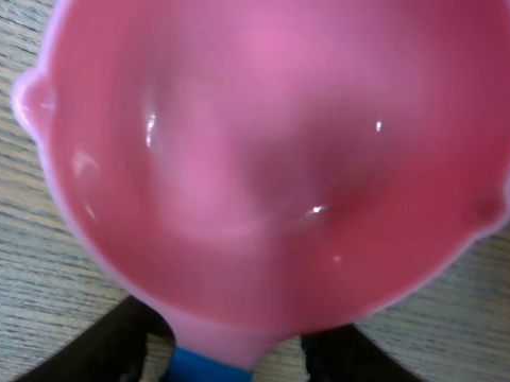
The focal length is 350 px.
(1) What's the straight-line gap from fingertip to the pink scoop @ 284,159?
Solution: 4.5 cm
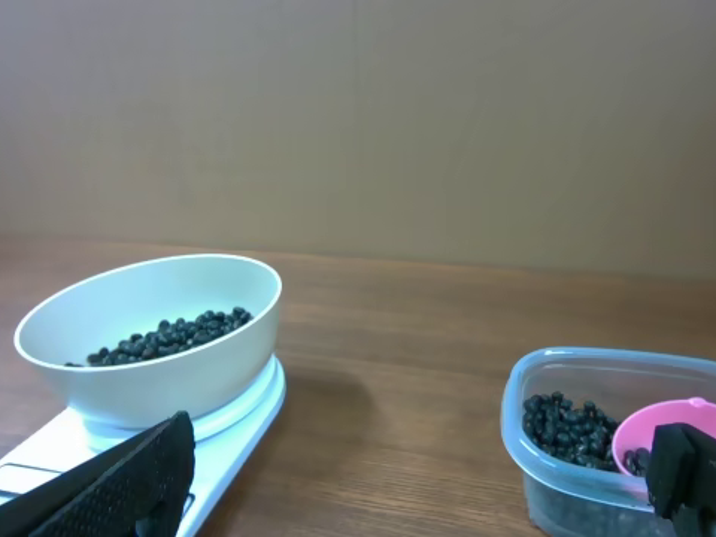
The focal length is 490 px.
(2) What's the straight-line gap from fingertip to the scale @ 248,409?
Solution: 28.3 cm
